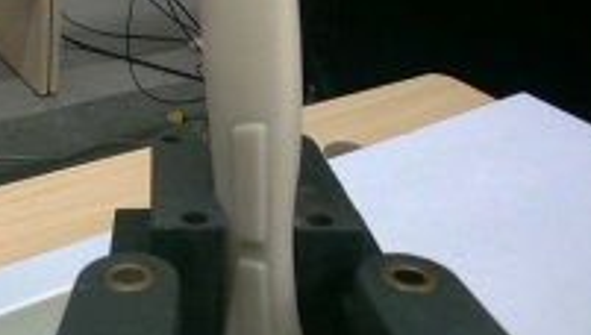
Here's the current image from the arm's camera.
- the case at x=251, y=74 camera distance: 80 mm
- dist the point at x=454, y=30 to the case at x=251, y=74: 1350 mm
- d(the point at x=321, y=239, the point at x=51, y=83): 1767 mm
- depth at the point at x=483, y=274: 447 mm
